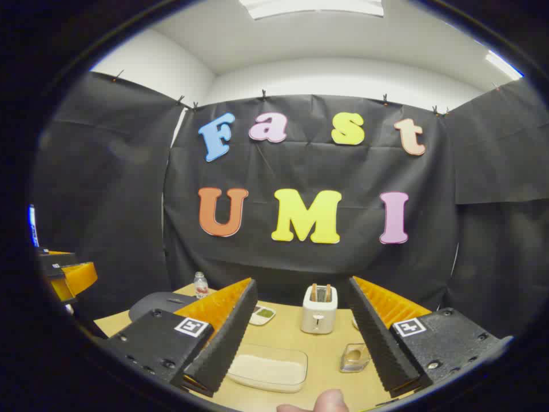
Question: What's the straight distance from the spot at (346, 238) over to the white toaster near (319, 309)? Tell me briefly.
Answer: ~19 inches

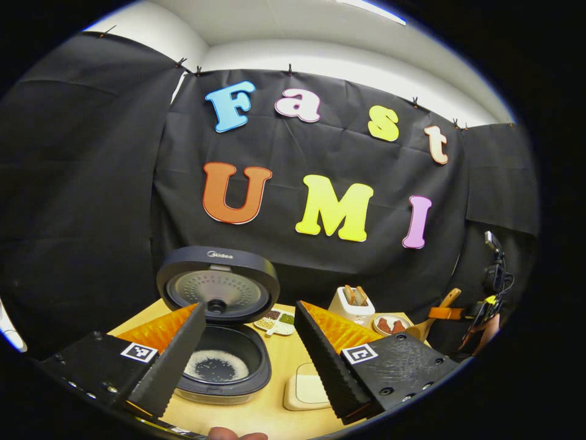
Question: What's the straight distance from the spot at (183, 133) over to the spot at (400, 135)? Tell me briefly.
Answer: ~44 inches

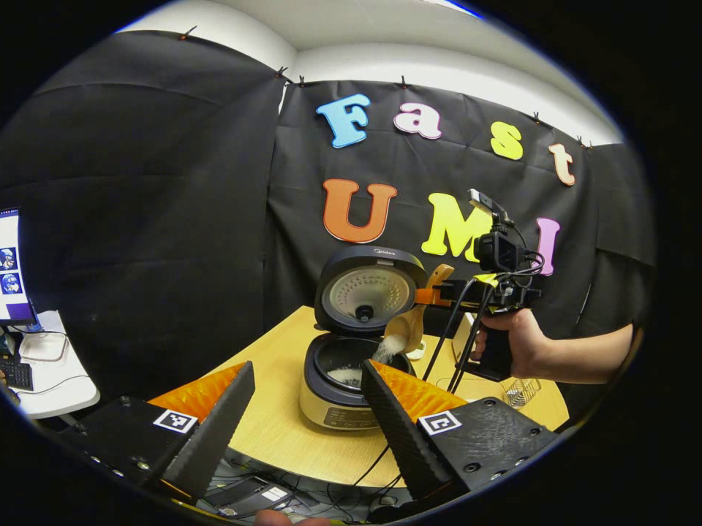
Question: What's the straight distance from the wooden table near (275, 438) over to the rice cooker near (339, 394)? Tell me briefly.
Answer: ~7 inches

